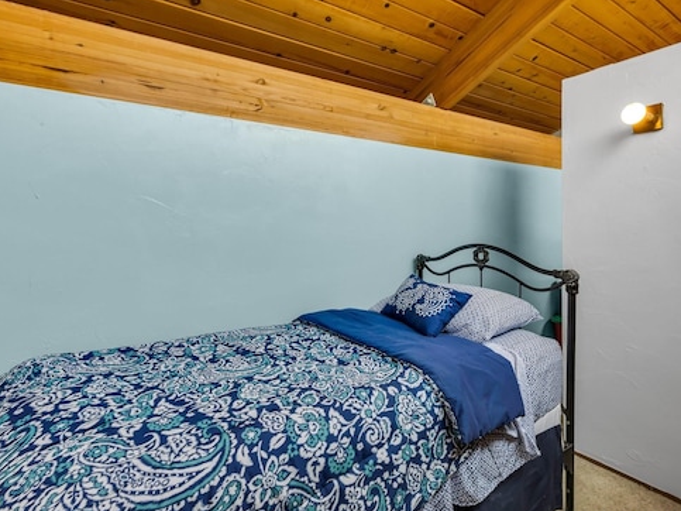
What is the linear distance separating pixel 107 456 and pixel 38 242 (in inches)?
41.2

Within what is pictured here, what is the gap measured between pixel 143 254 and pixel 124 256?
0.07m

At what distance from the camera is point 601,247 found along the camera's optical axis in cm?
202

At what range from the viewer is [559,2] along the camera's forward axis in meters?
2.12

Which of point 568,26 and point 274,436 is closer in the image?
point 274,436

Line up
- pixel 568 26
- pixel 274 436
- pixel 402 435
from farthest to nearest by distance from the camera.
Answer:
pixel 568 26 > pixel 402 435 > pixel 274 436

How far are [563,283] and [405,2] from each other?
69.2 inches

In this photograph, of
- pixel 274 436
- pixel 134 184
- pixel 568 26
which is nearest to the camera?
pixel 274 436

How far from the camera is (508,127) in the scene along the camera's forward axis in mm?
2942

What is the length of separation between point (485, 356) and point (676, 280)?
3.38 feet

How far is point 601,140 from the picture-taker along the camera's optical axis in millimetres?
1992

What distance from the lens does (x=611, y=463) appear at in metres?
2.03

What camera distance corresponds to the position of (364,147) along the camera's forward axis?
233 cm

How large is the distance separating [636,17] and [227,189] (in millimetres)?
2936

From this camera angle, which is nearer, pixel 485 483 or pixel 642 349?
pixel 485 483

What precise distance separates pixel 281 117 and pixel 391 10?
3.08ft

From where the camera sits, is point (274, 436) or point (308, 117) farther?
point (308, 117)

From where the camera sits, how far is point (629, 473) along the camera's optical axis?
1.96m

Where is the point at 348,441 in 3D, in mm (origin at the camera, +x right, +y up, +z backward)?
(22, -490, -1059)

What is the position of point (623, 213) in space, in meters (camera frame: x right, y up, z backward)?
(1.40, 0.21, -1.92)

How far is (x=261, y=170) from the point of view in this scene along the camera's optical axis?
200cm

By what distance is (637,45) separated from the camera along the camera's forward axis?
9.36 ft

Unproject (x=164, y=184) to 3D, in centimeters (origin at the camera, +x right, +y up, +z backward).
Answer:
(-79, 32, -175)
